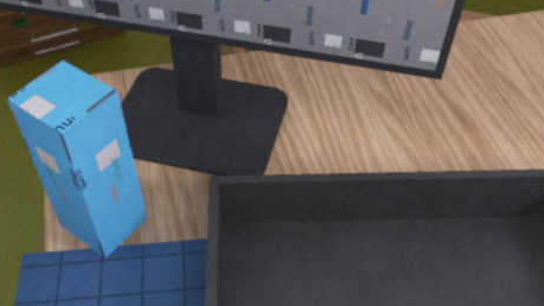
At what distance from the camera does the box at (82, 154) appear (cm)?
54.9 centimeters
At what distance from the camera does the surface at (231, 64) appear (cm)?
89.4 centimeters
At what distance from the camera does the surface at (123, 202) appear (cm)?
64.2 centimeters
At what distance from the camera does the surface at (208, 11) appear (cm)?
67.1 centimeters
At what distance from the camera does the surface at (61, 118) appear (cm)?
52.6 centimeters
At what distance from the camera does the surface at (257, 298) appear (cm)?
63.2 centimeters
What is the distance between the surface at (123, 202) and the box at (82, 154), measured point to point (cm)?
10.7 centimeters
